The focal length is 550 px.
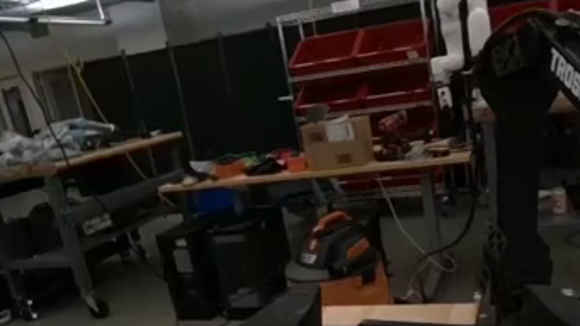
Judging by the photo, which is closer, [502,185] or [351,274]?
[502,185]

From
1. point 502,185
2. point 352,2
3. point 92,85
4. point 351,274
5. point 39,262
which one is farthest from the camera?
point 92,85

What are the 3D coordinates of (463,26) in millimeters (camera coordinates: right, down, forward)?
(824, -651, 2582)

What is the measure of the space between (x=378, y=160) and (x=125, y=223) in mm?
1999

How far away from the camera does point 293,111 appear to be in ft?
16.103

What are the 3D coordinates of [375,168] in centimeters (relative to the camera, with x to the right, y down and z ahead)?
(44.9, 3.1, 286.7)

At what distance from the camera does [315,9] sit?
5.129 metres

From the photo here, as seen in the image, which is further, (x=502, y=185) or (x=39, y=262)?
(x=39, y=262)

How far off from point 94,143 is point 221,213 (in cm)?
120.5

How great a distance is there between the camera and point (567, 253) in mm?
3062

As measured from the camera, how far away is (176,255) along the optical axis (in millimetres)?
3407

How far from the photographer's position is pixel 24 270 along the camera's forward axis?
393.1 centimetres

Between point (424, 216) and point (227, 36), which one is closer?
point (424, 216)

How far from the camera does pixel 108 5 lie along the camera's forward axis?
5.938 meters

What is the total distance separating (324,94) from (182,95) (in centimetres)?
140.6

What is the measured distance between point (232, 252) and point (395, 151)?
108.4cm

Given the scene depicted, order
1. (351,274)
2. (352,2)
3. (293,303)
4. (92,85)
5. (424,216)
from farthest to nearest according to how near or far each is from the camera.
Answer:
(92,85) > (352,2) > (424,216) > (351,274) > (293,303)

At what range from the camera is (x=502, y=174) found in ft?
1.913

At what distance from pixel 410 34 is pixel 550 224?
2.176 meters

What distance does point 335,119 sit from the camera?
301.3cm

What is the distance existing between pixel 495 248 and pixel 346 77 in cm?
416.1

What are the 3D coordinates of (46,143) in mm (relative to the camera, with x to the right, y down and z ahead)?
(-1541, -113, 3847)

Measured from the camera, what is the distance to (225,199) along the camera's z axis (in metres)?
3.707
